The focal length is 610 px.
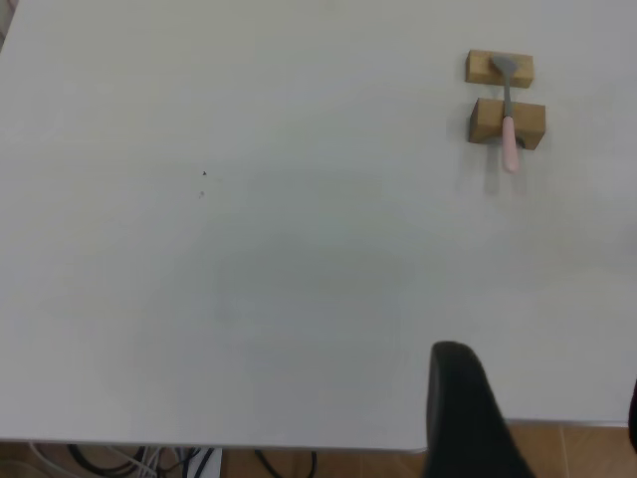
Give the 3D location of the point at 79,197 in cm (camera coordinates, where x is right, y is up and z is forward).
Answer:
(-22.0, 4.4, 55.0)

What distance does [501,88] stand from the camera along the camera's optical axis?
0.619m

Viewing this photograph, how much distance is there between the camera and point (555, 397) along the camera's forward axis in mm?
476

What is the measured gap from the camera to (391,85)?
0.615m

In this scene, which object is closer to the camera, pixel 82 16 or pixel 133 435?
pixel 133 435

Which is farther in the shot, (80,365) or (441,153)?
(441,153)

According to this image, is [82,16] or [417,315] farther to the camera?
[82,16]

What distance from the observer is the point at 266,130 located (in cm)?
58.7

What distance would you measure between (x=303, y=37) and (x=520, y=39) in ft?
0.746

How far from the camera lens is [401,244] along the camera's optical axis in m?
0.534

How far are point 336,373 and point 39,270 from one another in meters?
0.265

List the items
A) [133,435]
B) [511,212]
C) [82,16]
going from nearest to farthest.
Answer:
[133,435], [511,212], [82,16]

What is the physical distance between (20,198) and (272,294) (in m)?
0.244

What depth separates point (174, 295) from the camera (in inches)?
20.04

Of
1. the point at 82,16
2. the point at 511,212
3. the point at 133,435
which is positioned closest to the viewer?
the point at 133,435

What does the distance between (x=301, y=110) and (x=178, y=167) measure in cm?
13.2

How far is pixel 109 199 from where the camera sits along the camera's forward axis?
1.802ft

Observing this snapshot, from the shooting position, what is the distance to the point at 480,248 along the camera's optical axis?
1.750ft

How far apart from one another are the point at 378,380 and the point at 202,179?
0.794 feet

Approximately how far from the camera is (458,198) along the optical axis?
55.6 centimetres

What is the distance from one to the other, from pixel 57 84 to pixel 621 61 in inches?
22.46

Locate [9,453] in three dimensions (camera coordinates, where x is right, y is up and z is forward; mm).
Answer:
(-617, -406, 1202)

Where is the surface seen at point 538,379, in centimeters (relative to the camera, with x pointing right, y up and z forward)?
(16.8, -10.5, 48.2)
